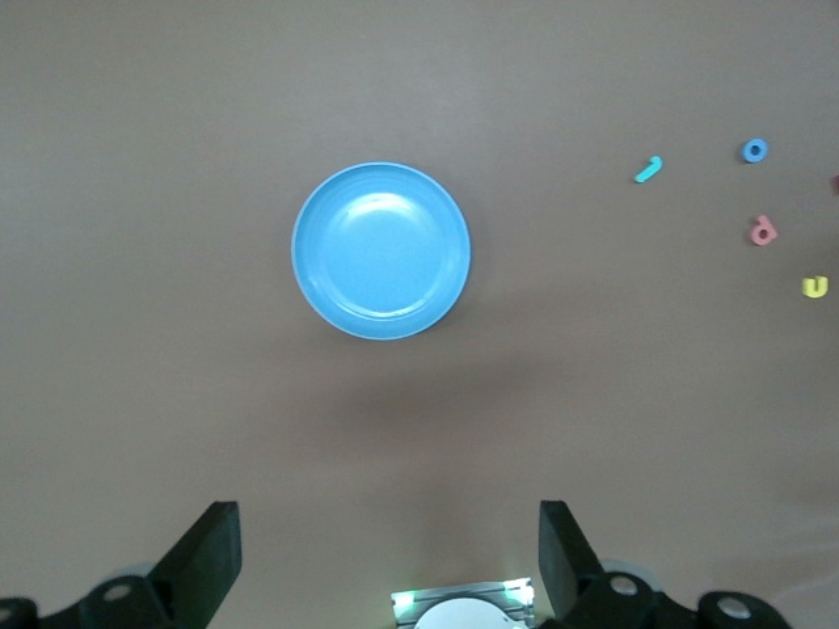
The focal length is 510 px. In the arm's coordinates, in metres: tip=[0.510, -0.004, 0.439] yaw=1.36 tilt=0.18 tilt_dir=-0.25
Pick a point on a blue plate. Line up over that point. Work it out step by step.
Blue plate: at (380, 249)
Spot straight below the gripper: (416, 273)
Gap right in the image ≈ -0.040 m
Gap up in the image ≈ 0.028 m
Image right, in the arm's axes = (cos(yaw), sin(yaw)) = (cos(1.36), sin(1.36)) = (0.209, 0.978)
Image up, in the arm's axes = (-sin(yaw), cos(yaw)) = (-0.978, 0.209)
Move = gap right · image right + gap up · image up = -0.040 · (0.209, 0.978) + 0.028 · (-0.978, 0.209) = (-0.036, -0.033) m
New position = tip + move = (0.510, -0.004) + (-0.036, -0.033) = (0.474, -0.037) m
Distance to move = √((-0.036)² + (-0.033)²) = 0.049 m
Lined up before moving (within 0.02 m)? 0.049 ≥ 0.02, so no
